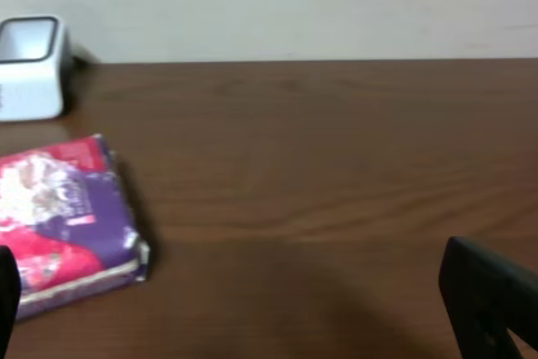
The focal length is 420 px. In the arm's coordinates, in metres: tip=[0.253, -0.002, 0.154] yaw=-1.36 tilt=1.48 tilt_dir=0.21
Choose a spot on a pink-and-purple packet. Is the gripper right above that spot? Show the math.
Pink-and-purple packet: at (35, 202)
Where the gripper would land: below the picture
Gap right in the picture ≈ -0.122 m
Gap up in the picture ≈ 0.143 m
Picture right, in the arm's axes = (cos(yaw), sin(yaw)) = (cos(-1.36), sin(-1.36)) = (0.209, -0.978)
Picture up, in the arm's axes = (-sin(yaw), cos(yaw)) = (0.978, 0.209)
Move = gap right × picture right + gap up × picture up = -0.122 × (0.209, -0.978) + 0.143 × (0.978, 0.209) = (0.114, 0.149) m
Target = tip + move = (0.253, -0.002) + (0.114, 0.149) = (0.367, 0.147) m
Distance to move = √(0.114² + 0.149²) = 0.188 m
Lined up (within 0.02 m)? 0.188 ≥ 0.02, so no
